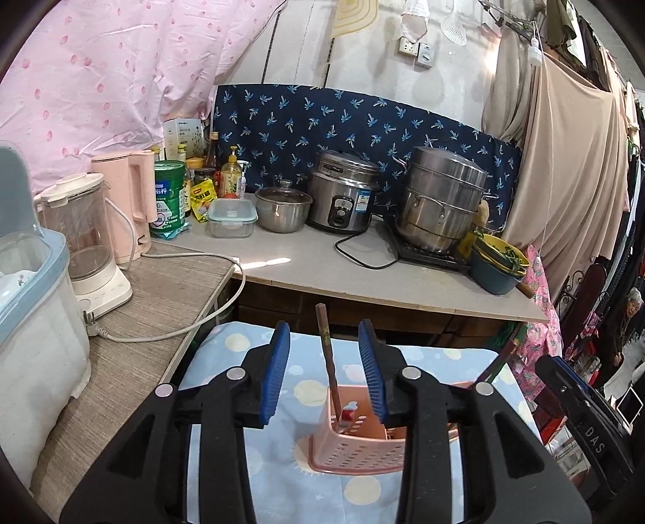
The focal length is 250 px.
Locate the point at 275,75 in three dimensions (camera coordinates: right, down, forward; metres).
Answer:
(-0.222, -0.853, 0.893)

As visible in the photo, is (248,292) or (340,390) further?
(248,292)

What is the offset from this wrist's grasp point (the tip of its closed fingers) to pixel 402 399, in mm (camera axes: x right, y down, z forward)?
(26, 10, -63)

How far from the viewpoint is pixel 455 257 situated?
78.7 cm

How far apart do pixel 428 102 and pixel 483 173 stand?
21.62 inches

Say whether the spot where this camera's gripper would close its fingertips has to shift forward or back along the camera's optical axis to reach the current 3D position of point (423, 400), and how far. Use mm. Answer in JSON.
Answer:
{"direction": "back", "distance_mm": 70}

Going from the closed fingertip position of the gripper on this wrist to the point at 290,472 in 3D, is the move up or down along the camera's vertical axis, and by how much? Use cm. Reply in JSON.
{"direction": "down", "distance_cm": 24.5}

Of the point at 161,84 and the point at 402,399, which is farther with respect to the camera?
the point at 161,84

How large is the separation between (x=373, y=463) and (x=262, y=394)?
0.869 feet

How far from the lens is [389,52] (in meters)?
0.816

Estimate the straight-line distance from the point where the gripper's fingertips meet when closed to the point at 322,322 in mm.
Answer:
85

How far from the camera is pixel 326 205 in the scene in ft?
2.621

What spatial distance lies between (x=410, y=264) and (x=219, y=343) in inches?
24.02

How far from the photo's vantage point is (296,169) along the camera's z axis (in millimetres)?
1041

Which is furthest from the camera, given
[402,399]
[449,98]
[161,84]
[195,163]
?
[449,98]

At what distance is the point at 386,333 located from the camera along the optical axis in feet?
2.615

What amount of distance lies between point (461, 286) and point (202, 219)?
88.4 centimetres

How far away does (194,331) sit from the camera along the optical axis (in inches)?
13.84

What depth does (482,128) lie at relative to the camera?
951 millimetres

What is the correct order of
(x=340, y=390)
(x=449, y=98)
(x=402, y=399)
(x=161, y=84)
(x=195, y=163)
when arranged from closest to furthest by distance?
(x=402, y=399) < (x=340, y=390) < (x=161, y=84) < (x=195, y=163) < (x=449, y=98)

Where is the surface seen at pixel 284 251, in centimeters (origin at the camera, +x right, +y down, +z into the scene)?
(-10.8, -2.6, 68.8)

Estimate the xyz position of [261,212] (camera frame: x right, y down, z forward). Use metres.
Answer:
(-0.197, -0.154, 0.761)

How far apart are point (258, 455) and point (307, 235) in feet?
2.162

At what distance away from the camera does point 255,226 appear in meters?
0.791

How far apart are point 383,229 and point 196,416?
1019 mm

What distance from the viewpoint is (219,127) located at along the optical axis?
933mm

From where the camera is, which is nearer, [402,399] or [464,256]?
[402,399]
